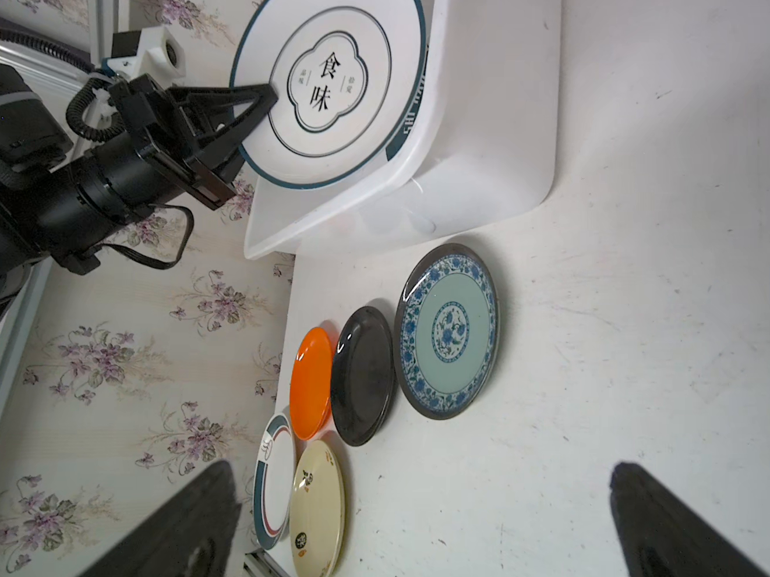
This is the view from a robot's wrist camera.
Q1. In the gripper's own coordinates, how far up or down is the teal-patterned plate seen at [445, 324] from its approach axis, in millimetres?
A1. Down 137 mm.

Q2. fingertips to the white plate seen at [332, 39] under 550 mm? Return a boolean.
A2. True

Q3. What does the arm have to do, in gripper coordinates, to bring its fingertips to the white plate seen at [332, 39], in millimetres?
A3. Left 72 mm, up 95 mm, forward 306 mm.

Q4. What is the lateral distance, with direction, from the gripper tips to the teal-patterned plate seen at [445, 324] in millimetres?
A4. Right 27 mm.

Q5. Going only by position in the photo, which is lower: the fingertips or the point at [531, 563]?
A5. The point at [531, 563].

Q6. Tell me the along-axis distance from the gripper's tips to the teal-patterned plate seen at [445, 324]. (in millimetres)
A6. 257 mm.

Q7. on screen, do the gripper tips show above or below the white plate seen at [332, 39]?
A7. Below.

